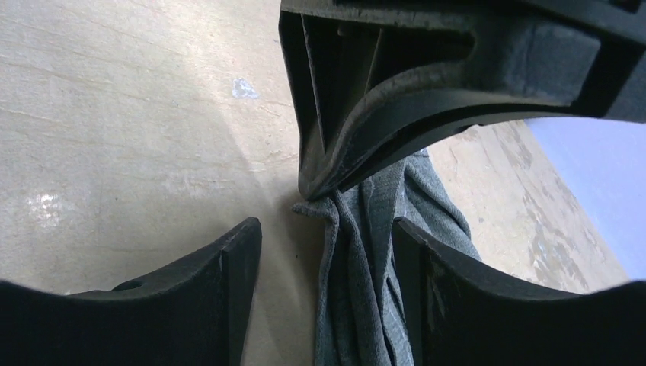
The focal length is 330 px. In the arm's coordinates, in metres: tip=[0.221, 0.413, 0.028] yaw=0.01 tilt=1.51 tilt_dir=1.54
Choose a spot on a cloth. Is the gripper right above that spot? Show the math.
Cloth: at (362, 335)
Going straight down, the gripper lands at: (325, 222)
Error right in the picture ≈ 0.033 m
Error up in the picture ≈ -0.042 m
Picture right, in the arm's axes = (cos(yaw), sin(yaw)) = (cos(0.01), sin(0.01)) = (1.000, 0.010)
Picture up, in the arm's axes = (-sin(yaw), cos(yaw)) = (-0.010, 1.000)
Move = error right × picture right + error up × picture up = 0.033 × (1.000, 0.010) + (-0.042) × (-0.010, 1.000) = (0.033, -0.042) m
New position = tip + move = (0.221, 0.413) + (0.033, -0.042) = (0.254, 0.371) m
Distance to move = √(0.033² + (-0.042)²) = 0.053 m
Lined up (within 0.02 m)? 0.053 ≥ 0.02, so no
